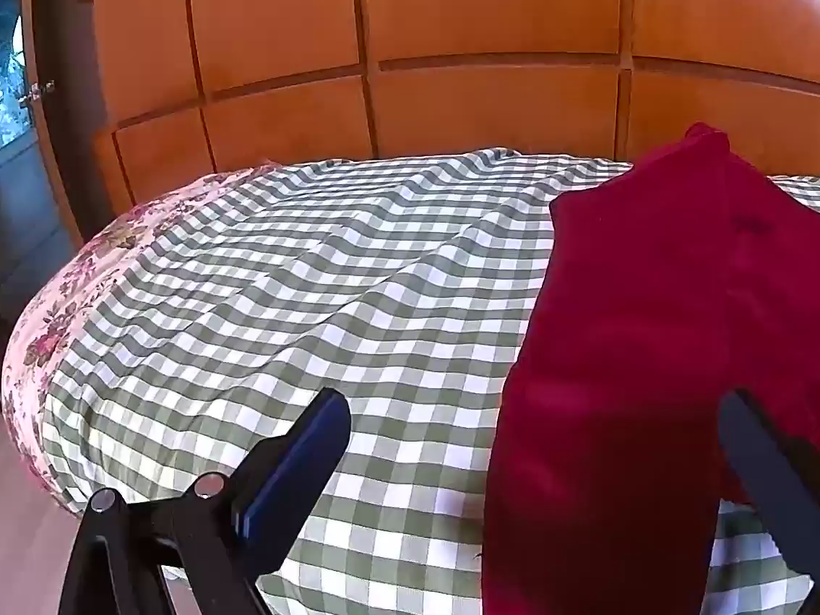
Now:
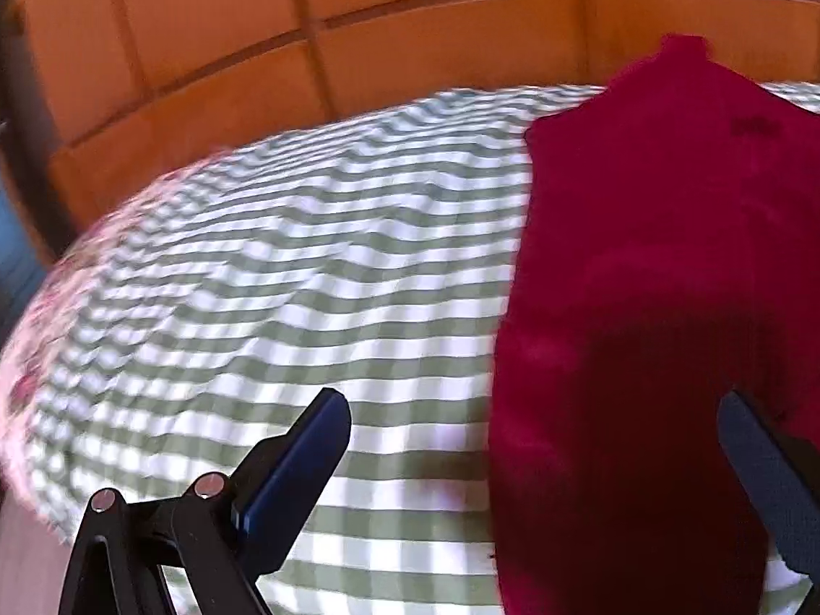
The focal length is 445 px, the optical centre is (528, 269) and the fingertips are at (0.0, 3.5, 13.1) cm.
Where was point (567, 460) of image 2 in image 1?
[558, 489]
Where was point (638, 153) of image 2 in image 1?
[647, 240]
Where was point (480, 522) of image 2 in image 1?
[474, 527]
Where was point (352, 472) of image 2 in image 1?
[369, 474]
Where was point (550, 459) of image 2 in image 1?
[543, 486]
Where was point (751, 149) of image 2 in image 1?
[749, 240]
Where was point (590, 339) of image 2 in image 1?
[587, 391]
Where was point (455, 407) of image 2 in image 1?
[465, 432]
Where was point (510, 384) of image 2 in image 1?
[514, 420]
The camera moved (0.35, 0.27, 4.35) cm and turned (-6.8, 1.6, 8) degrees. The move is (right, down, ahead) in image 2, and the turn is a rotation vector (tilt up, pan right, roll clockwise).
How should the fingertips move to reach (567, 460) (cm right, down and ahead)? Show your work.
In image 1: (558, 489)
Lens distortion: too large to triangulate
Depth by eye ≈ 15.0 cm
Right of the camera ≈ 1.4 cm
Down from the camera ≈ 6.9 cm
Offset = (right, down, depth) − fingertips = (1.4, 6.9, 15.0) − (0.0, 3.5, 13.1) = (1.4, 3.4, 1.9) cm
Would closing now pinch that exact spot? no
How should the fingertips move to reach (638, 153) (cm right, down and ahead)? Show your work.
In image 1: (647, 240)
Lens distortion: too large to triangulate
Depth by eye ≈ 27.5 cm
Right of the camera ≈ 7.1 cm
Down from the camera ≈ -7.5 cm
Offset = (right, down, depth) − fingertips = (7.1, -7.5, 27.5) − (0.0, 3.5, 13.1) = (7.1, -11.0, 14.4) cm
Would closing now pinch that exact spot? no
